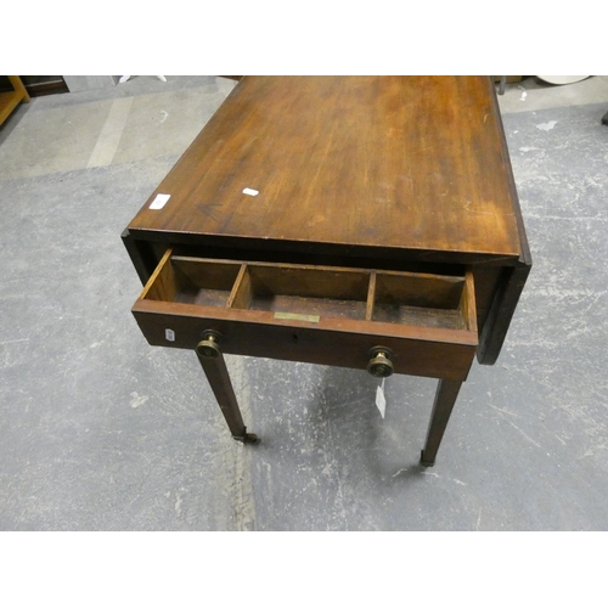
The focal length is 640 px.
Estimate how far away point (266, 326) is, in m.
0.804
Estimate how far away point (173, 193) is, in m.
0.956
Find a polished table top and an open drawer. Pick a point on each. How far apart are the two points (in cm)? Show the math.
Polished table top: at (348, 172), depth ~ 96.6 cm
Open drawer: at (313, 313), depth ~ 92.3 cm
Gap across the image ~ 22.0 cm
Depth gap = 96.6 - 92.3 = 4.3 cm
Distance = sqrt(gap across the image**2 + depth gap**2) = sqrt(22.0**2 + 4.3**2) = 22.4 cm
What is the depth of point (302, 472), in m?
1.120
